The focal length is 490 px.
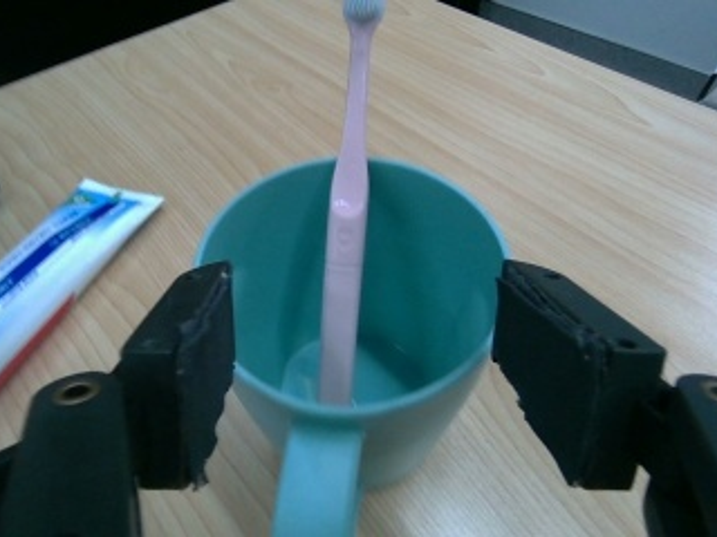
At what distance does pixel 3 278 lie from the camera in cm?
22.1

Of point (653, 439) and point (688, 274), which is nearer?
point (653, 439)

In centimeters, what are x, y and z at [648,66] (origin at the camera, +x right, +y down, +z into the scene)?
(79.2, -55.7, 138.6)

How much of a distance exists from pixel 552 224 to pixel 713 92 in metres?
1.41

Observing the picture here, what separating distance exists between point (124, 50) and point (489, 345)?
44.6cm

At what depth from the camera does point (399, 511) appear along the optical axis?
0.607 ft

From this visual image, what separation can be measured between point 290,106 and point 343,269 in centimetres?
23.3

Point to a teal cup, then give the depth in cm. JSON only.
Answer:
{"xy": [433, 269], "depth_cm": 17.8}

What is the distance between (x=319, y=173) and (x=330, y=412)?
8.4 centimetres

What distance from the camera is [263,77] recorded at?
0.38 metres

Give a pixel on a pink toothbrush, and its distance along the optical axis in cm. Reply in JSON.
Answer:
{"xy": [350, 211], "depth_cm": 15.5}

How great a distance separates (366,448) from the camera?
0.12m

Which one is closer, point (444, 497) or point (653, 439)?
point (653, 439)

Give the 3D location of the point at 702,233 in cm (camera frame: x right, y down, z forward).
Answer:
(18.4, -1.9, 27.4)

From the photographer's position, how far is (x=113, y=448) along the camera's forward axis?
0.174ft

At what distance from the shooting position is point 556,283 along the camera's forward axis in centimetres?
9.1

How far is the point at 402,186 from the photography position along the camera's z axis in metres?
0.16

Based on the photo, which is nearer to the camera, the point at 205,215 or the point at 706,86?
the point at 205,215

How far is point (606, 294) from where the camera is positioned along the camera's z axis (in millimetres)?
248
